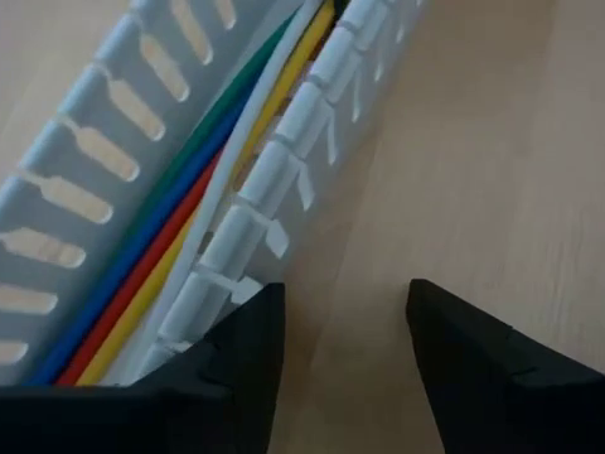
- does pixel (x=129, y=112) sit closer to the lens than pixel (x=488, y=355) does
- No.
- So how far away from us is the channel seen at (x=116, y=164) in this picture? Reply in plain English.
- From where the picture was taken, the channel seen at (x=116, y=164) is about 0.116 meters away.
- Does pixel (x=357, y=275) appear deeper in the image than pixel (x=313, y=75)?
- Yes.
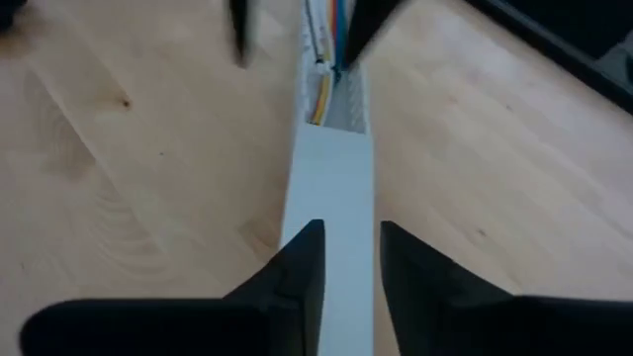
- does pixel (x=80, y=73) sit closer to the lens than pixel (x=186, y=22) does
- Yes.
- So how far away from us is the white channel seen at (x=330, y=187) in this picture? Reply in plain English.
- From where the picture was taken, the white channel seen at (x=330, y=187) is about 0.195 meters away.
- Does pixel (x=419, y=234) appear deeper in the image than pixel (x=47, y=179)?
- Yes.
